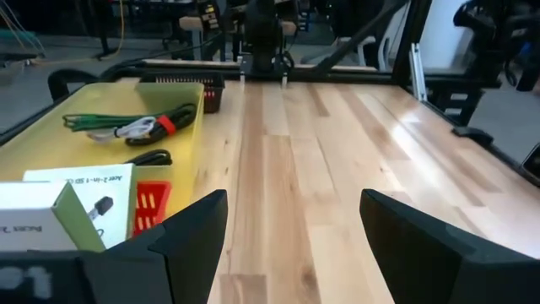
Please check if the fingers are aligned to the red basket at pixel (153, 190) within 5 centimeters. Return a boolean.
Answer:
False
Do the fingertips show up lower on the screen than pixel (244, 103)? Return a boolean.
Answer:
True.
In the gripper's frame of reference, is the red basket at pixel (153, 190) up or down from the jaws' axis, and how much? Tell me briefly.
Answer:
Go 5.7 centimeters down.
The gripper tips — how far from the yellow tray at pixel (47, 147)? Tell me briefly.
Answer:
It's 35.8 centimeters.
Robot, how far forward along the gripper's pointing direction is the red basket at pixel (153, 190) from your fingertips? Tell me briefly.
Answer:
12.0 centimeters forward.
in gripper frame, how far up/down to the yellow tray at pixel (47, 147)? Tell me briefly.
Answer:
It's 4.8 centimeters down in the gripper's frame.
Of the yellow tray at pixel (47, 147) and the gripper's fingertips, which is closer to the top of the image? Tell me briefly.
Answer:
The yellow tray at pixel (47, 147) is closer to the top edge than the gripper's fingertips.
